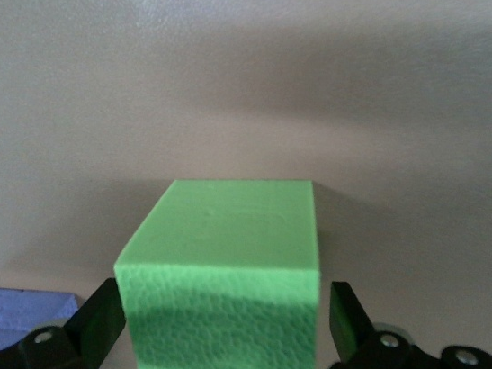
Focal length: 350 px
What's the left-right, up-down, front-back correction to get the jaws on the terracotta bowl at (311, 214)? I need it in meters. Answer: I can't tell, because I don't see any terracotta bowl.
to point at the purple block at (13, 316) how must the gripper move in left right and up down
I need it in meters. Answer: Approximately 0.111 metres to the left and 0.015 metres down.
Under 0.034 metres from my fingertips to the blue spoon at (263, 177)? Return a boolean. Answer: I don't see any blue spoon in this image.
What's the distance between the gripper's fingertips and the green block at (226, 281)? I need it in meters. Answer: Approximately 0.072 metres.
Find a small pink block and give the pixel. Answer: I can't find the small pink block in this picture.
